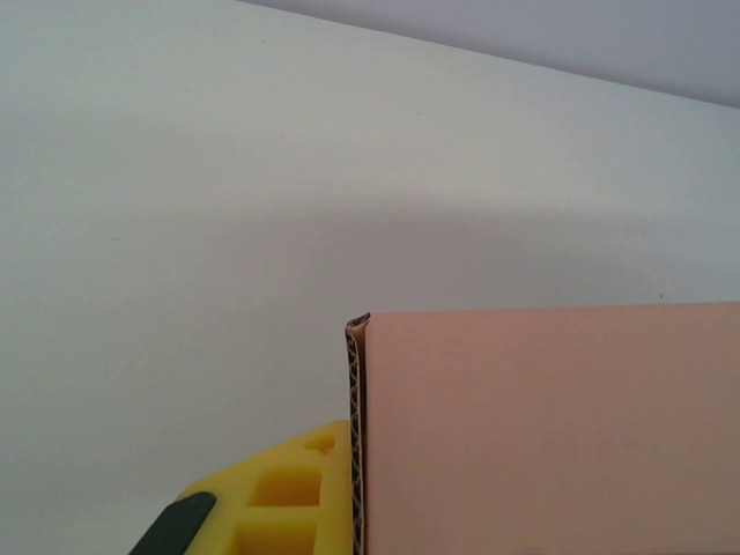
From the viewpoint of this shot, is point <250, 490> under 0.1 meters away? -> Yep.
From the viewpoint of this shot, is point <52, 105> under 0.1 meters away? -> Nope.
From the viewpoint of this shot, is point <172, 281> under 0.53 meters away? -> Yep.
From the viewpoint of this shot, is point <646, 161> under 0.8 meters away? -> Yep.
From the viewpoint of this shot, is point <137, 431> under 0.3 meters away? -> Yep.
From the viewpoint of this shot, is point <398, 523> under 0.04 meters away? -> Nope.
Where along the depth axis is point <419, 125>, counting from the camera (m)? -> 0.346 meters.
